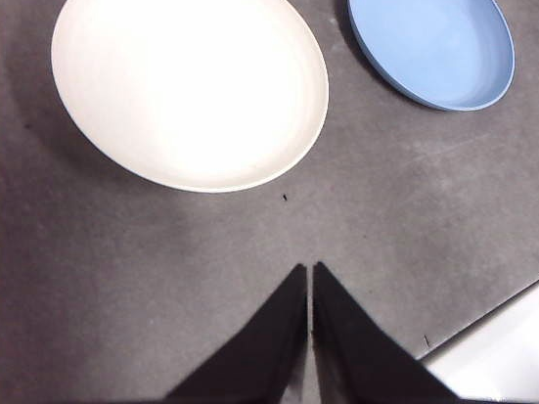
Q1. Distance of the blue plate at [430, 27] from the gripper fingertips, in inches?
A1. 16.6 in

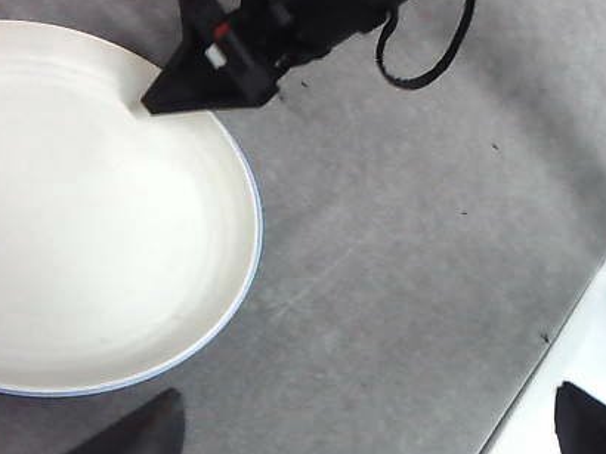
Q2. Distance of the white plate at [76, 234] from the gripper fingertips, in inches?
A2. 10.4 in

